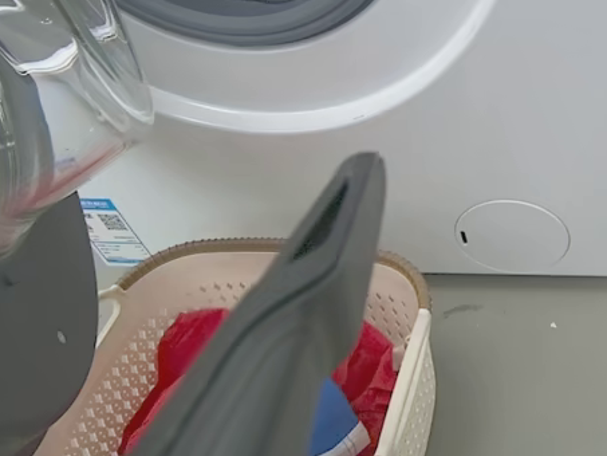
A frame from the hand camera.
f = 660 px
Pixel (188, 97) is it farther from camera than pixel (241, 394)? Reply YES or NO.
YES
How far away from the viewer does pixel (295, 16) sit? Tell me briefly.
About 542 mm.
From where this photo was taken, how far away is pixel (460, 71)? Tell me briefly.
About 504 mm from the camera.
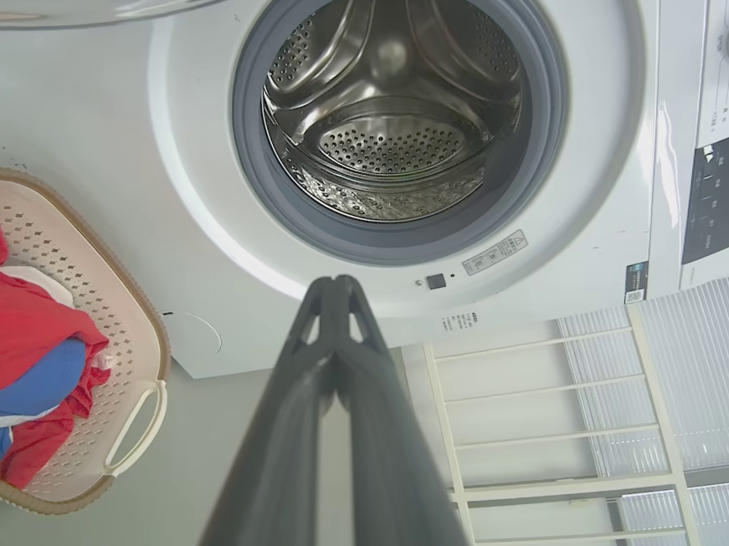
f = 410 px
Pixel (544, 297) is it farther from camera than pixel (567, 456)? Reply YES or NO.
NO
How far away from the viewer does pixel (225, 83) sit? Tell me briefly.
About 408 mm.
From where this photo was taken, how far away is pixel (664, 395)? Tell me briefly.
About 1940 mm from the camera.
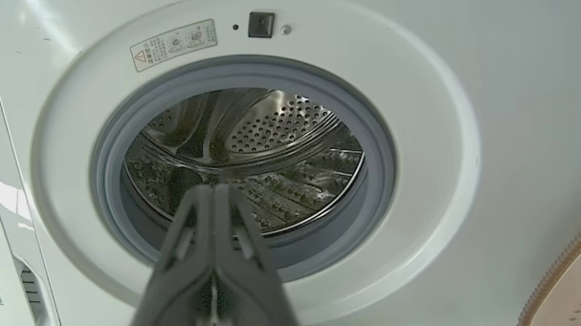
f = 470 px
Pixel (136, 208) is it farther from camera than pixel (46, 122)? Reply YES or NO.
YES
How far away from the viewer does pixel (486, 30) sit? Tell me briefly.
About 432 mm.
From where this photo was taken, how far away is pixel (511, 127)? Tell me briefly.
About 500 mm from the camera.
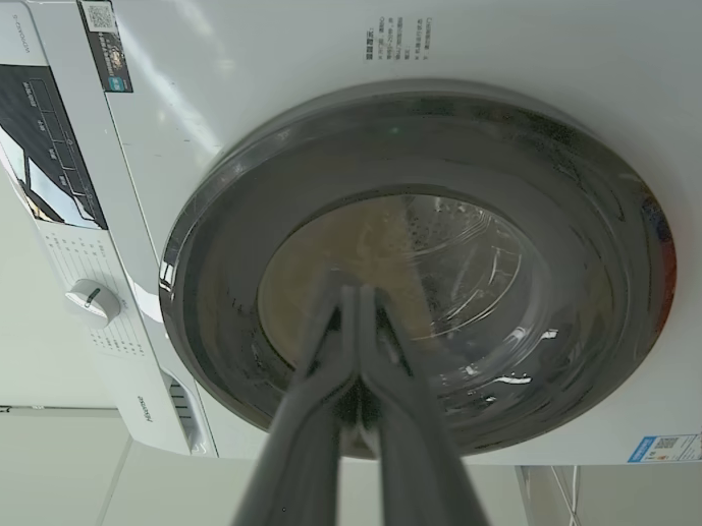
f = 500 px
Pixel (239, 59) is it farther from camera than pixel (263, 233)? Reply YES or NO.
NO
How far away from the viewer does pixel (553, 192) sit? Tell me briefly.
About 397 mm.
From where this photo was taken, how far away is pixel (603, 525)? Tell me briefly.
About 1088 mm from the camera.
